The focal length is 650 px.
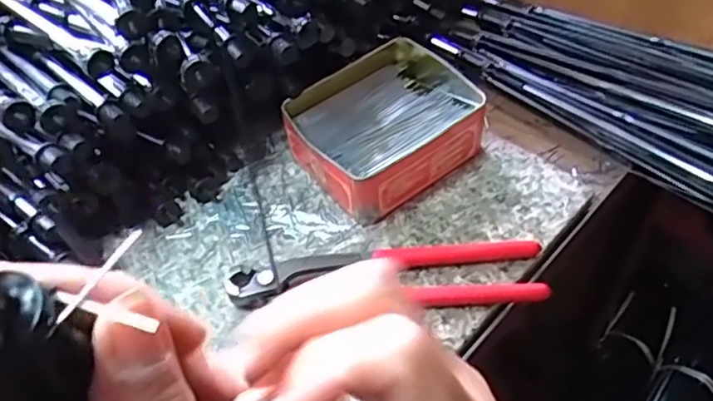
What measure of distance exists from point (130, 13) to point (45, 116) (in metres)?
0.079

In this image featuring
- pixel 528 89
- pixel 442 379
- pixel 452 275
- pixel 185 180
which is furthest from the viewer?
pixel 528 89

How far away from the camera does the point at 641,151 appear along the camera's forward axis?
0.455 metres

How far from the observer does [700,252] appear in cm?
115.5

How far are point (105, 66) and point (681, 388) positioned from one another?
2.947ft

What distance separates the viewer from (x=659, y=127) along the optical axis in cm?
45.8

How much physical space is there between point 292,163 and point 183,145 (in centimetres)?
8.5

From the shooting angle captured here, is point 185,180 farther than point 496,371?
No

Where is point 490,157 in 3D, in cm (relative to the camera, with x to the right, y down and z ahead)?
(9.8, -3.1, 47.4)

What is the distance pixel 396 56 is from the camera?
495mm

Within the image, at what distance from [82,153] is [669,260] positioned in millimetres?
918

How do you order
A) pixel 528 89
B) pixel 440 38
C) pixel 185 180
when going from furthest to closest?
1. pixel 440 38
2. pixel 528 89
3. pixel 185 180

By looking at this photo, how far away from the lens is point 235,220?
457 millimetres

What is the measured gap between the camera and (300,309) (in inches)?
7.19

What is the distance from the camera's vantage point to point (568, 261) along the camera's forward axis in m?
0.916

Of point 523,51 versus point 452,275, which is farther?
point 523,51

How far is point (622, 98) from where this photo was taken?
483mm

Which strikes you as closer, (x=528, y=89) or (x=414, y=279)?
(x=414, y=279)

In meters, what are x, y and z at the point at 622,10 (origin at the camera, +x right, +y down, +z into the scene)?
(0.231, -0.165, 0.565)

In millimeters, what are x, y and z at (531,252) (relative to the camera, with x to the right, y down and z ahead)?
(113, 33, 419)

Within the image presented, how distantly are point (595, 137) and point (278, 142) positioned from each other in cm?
23.7

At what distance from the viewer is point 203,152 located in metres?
0.461

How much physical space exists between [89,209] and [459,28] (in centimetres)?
35.6
